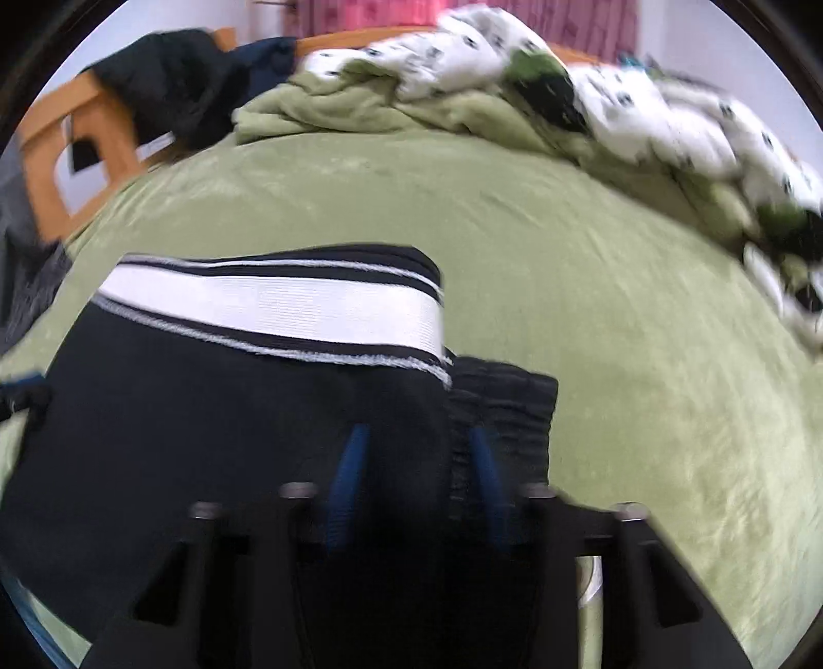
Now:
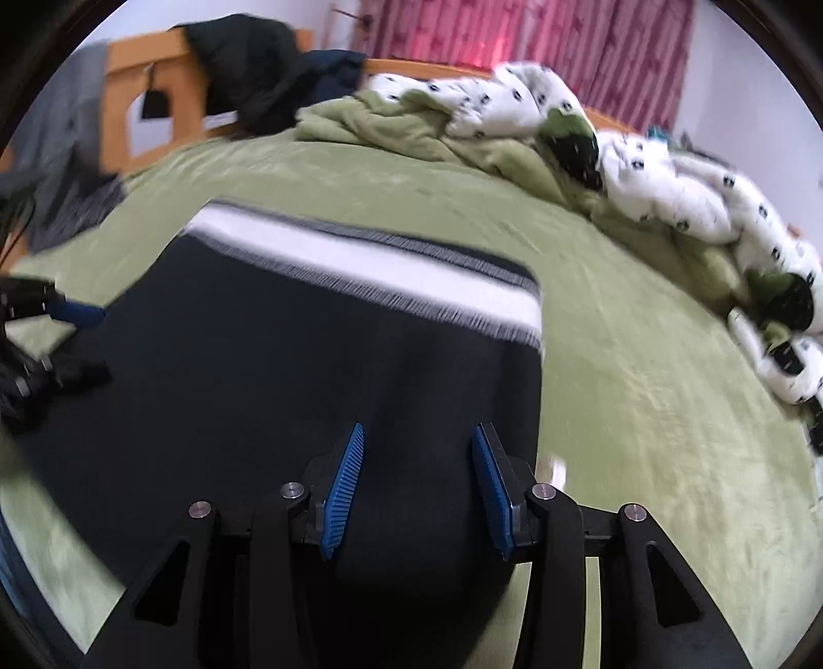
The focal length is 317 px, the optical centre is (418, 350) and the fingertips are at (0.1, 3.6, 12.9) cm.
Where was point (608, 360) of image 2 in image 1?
[645, 358]
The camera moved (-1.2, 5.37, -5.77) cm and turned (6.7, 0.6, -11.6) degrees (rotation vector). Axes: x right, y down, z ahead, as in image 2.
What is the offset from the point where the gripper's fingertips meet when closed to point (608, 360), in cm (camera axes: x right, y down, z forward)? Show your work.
Match in image 1: (645, 358)
Lens distortion: too large to triangulate
Depth ~ 25.3 cm
Right of the camera ~ 17.5 cm
Down from the camera ~ 1.0 cm
Offset = (right, down, depth) - fingertips = (17.5, 1.0, 25.3) - (0.1, 3.6, 12.9) = (17.4, -2.6, 12.4) cm
Between the fingers? no
